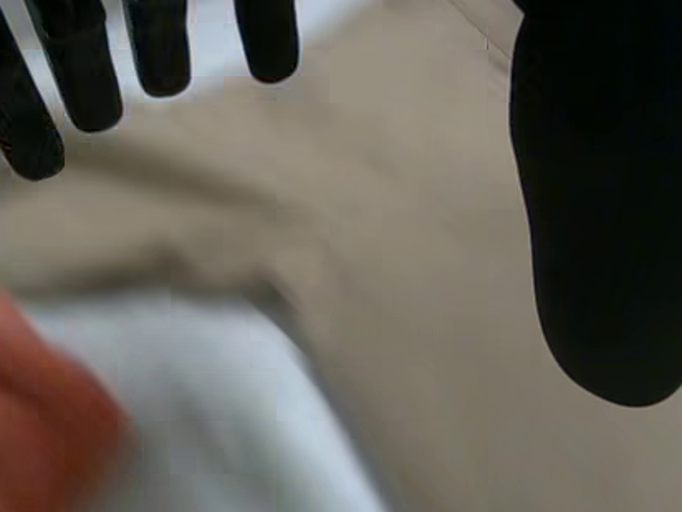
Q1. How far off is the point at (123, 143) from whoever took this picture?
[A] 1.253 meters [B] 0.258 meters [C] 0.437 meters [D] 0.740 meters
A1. C

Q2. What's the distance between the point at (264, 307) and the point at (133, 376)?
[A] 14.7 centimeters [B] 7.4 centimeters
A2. B

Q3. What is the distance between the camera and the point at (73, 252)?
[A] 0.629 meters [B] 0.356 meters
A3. B

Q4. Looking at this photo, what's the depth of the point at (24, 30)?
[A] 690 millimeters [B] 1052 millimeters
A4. A

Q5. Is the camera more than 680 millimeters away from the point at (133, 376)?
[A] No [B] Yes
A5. A

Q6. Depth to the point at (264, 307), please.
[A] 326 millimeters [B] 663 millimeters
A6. A

